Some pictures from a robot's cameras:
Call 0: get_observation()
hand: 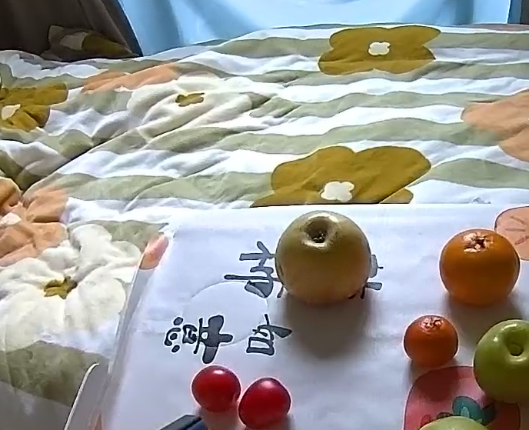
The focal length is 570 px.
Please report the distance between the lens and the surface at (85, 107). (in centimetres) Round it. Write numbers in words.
one hundred twenty-three centimetres

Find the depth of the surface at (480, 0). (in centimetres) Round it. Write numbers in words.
one hundred fifty-eight centimetres

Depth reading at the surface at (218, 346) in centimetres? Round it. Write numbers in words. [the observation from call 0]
forty-two centimetres

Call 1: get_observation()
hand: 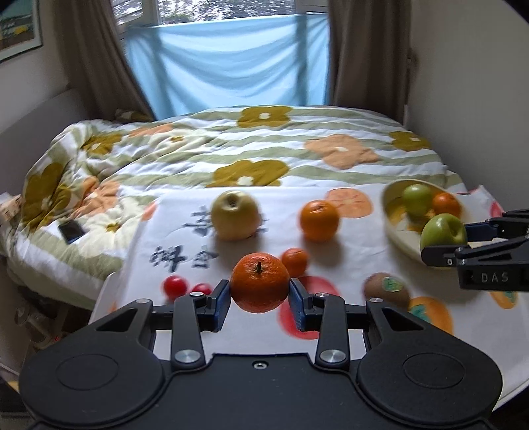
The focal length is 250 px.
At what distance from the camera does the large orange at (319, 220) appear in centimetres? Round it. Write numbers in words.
thirty-two centimetres

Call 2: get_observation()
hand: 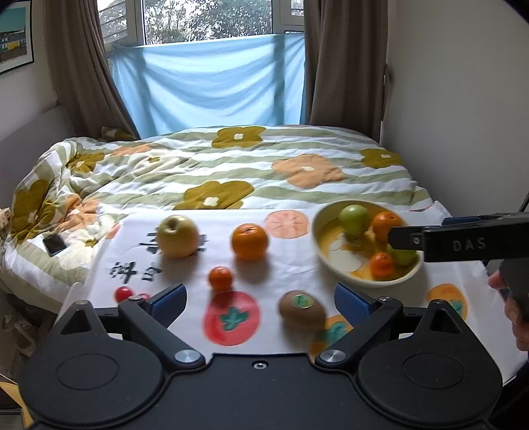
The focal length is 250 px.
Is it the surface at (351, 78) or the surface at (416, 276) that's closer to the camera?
the surface at (416, 276)

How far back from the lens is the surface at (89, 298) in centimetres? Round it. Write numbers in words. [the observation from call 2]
thirty-two centimetres

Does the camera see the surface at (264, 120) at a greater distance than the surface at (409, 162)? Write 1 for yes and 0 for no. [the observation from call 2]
1

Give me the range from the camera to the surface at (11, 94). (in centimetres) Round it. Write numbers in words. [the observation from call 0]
one hundred thirty-four centimetres

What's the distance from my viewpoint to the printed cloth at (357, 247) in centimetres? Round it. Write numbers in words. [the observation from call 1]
thirty-three centimetres

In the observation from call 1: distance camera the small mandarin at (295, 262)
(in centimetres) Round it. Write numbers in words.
twenty-nine centimetres

